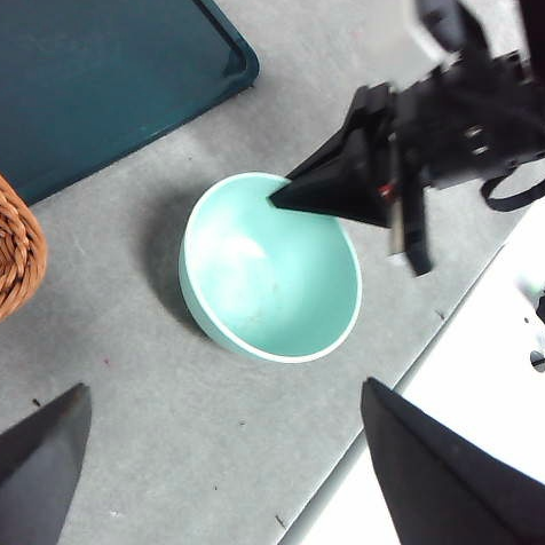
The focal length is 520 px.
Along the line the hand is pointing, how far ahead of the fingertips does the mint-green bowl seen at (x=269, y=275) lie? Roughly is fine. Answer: 0.24 metres
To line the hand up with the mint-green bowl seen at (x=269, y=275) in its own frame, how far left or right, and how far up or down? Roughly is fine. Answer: right: 0.03 metres / down: 0.06 metres
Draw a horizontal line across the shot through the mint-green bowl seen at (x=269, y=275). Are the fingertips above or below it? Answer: below
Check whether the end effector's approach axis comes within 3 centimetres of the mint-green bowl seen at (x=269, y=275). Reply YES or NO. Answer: NO
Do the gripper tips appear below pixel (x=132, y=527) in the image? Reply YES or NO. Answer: NO
